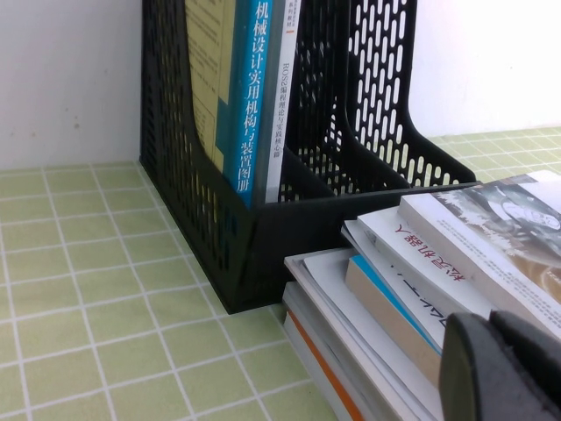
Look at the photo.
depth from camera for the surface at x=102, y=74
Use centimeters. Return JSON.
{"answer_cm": 55.5}

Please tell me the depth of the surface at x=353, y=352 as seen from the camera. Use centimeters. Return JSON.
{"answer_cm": 36.4}

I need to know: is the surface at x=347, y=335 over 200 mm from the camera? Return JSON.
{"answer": true}

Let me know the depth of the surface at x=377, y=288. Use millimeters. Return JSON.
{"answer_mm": 386}

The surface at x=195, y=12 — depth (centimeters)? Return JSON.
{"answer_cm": 41.9}

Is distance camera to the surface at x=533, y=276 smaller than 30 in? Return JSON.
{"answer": true}

